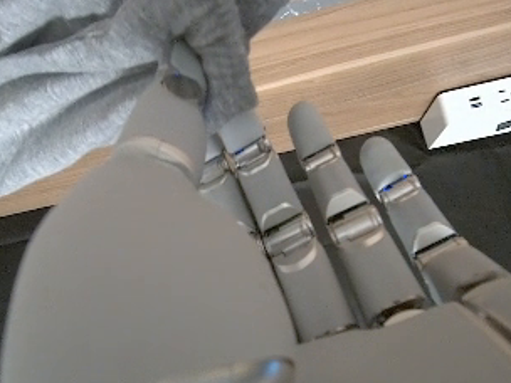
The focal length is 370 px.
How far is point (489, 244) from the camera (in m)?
0.507
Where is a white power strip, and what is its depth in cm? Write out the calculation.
Position in the image: (484, 110)
Endpoints: (486, 83), (497, 132)
Span in the image = sqrt((497 - 486)^2 + (132 - 83)^2) = 50 px
Real span ≈ 6.7 cm
Distance = focal length * real span / span in the image = 370 * 6.7 / 50 = 49.6 cm
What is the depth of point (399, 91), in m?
0.476
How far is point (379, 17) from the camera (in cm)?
35.6
